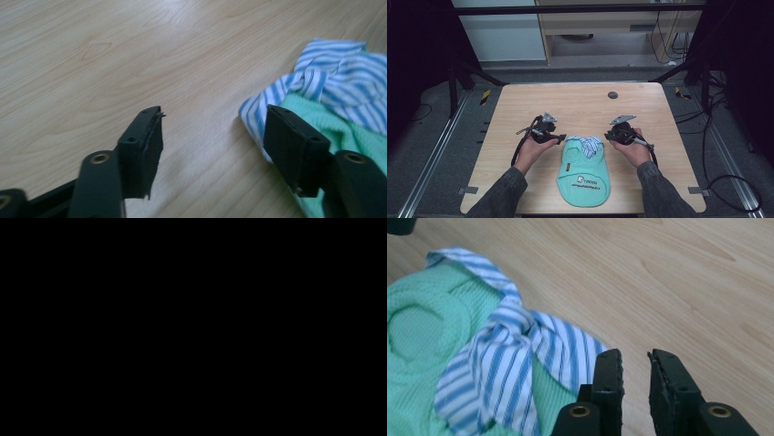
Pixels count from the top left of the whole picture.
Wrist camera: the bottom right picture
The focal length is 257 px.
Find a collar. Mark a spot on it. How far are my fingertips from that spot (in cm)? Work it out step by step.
Where the fingertips would meet: pixel (633, 369), depth ≈ 11.2 cm
Collar: pixel (511, 359), depth ≈ 14.0 cm
Forward = object depth - fingertip depth = 14.0 - 11.2 = 2.8 cm
Right of the fingertips ≈ -6.5 cm
Down from the fingertips ≈ -0.3 cm
Straight-line distance = √(forward² + right² + down²) = √(2.8² + (-6.5)² + (-0.3)²) = 7.1 cm
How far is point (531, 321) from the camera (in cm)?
16.2
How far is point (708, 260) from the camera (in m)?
0.207
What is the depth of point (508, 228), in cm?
22.7
